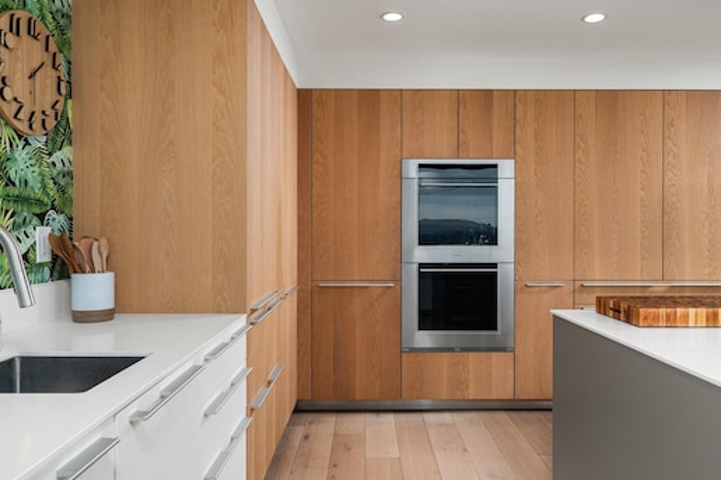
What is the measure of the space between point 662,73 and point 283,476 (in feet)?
11.8

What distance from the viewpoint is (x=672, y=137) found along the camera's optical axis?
12.6 ft

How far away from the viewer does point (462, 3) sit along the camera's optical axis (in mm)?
2926

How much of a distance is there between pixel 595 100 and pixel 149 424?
3616mm

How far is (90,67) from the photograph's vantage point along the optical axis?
2161 mm

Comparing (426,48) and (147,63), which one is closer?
(147,63)

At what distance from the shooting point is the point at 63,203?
2.11 meters

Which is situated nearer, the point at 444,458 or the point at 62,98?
the point at 62,98

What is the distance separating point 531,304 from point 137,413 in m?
3.17

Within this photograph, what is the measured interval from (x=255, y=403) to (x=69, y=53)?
1.57 meters

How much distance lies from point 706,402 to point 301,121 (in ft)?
10.0

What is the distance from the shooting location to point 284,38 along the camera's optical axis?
129 inches

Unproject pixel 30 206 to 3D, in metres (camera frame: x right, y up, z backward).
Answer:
(-1.12, 0.11, -1.89)

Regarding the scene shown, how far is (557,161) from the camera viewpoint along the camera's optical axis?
12.6 ft

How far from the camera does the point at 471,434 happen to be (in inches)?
137

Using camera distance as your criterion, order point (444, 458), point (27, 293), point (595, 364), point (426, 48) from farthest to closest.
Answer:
point (426, 48)
point (444, 458)
point (595, 364)
point (27, 293)

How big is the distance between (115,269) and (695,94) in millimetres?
3852

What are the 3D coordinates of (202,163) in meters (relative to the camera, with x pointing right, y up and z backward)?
(-0.62, 0.30, -2.17)

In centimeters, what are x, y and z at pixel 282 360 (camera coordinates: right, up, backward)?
(-43, -66, -306)

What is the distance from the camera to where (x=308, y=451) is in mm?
3212

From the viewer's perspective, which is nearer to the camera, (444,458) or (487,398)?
(444,458)

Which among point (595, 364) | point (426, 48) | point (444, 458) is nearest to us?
point (595, 364)

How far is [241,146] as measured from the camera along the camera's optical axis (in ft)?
7.08
